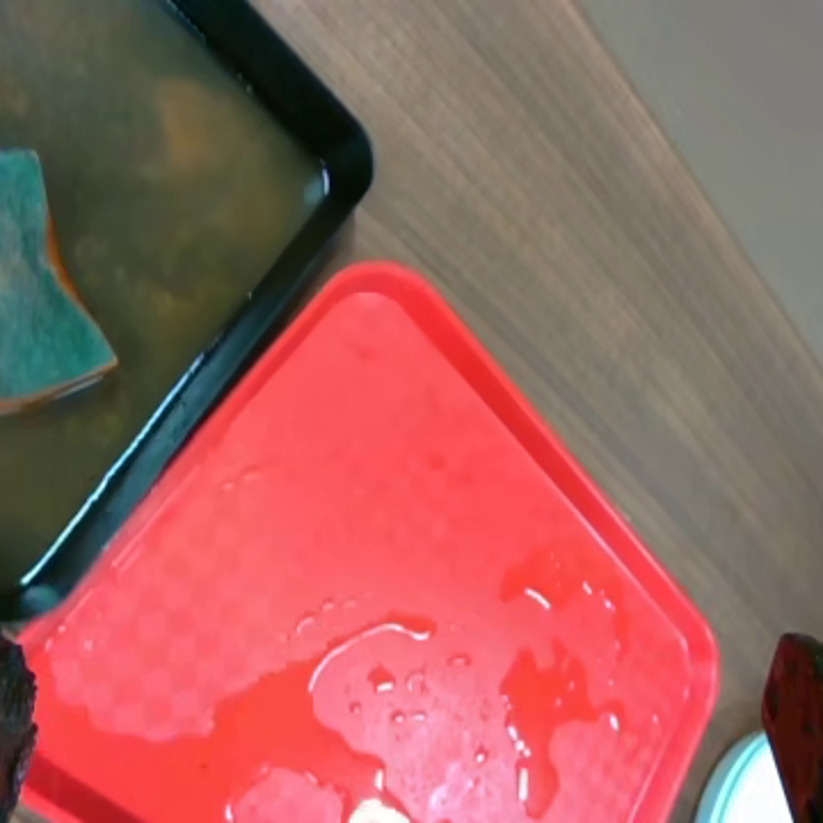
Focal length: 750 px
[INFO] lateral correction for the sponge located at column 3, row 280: left by 14.7 centimeters
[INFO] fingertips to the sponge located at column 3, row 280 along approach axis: 20.0 centimeters
